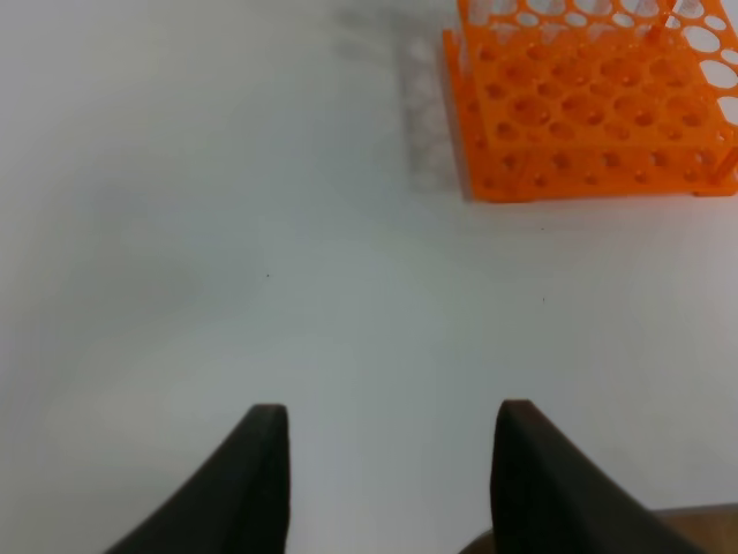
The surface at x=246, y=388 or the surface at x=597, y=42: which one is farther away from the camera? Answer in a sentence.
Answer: Comparing the surface at x=246, y=388 with the surface at x=597, y=42, the object at greater depth is the surface at x=597, y=42.
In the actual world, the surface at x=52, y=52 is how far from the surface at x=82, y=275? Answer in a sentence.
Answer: A string stretched from the surface at x=52, y=52 to the surface at x=82, y=275 would measure 21.6 cm.
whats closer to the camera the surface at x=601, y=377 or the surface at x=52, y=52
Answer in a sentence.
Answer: Checking the surface at x=601, y=377 against the surface at x=52, y=52, the one with less depth is the surface at x=601, y=377.
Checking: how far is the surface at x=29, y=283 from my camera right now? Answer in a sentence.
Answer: Looking through the camera, the surface at x=29, y=283 is about 43.9 cm away.
